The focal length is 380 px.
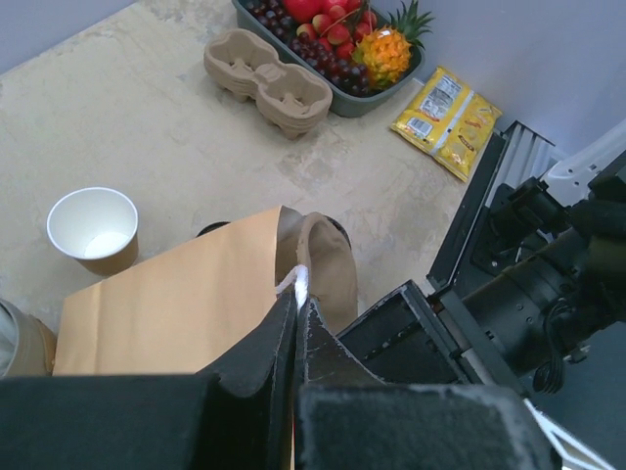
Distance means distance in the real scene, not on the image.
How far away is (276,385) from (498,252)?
64.2cm

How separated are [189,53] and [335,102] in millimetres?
277

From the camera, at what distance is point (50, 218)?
0.397m

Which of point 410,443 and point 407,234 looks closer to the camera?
point 410,443

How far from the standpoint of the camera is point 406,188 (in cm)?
66.3

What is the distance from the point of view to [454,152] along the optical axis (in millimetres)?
697

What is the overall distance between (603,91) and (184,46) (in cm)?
77.0

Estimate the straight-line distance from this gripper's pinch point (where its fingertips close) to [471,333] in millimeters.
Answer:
118

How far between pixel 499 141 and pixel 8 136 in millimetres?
852

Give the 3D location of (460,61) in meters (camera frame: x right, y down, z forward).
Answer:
(0.293, -0.368, 0.787)

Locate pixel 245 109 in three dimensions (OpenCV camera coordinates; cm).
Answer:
(-12.7, -22.0, 65.0)

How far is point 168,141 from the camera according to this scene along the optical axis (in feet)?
1.913

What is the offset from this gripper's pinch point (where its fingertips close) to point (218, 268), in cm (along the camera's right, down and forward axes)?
(-5.9, -0.4, 10.6)

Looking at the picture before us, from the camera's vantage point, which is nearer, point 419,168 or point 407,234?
point 407,234

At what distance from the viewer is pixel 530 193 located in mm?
550

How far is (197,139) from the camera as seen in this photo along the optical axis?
1.959ft

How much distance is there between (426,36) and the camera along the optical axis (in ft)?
2.570

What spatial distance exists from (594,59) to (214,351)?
80.3cm

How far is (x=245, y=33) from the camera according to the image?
2.067 feet

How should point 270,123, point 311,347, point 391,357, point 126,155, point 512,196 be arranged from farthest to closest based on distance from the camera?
point 270,123, point 512,196, point 126,155, point 391,357, point 311,347

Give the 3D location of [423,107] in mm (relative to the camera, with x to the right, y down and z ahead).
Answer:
(201, -253, 735)

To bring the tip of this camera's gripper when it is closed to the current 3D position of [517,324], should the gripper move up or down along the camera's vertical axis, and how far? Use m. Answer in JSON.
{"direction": "down", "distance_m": 0.025}

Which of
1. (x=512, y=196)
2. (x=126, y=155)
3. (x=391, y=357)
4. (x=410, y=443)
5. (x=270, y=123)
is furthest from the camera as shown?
(x=270, y=123)

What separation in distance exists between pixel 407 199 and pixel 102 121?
497 mm

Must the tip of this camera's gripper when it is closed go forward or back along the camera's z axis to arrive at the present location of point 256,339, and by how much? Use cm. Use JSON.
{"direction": "back", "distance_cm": 5.2}

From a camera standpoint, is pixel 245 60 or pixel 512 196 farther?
pixel 245 60

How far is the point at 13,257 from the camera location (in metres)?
0.456
